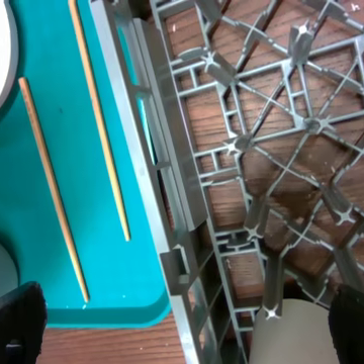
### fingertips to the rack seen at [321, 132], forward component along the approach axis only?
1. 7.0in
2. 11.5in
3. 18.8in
1

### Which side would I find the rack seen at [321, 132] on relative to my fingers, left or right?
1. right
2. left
1

